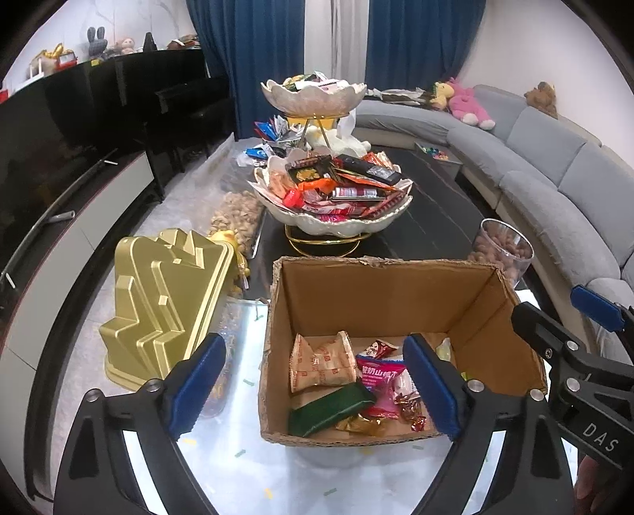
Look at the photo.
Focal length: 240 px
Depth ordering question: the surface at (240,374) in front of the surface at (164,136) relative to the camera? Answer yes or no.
yes
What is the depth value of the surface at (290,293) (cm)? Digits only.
24.0
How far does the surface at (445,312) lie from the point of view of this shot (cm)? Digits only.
26.7
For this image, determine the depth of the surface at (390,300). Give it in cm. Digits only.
24.7
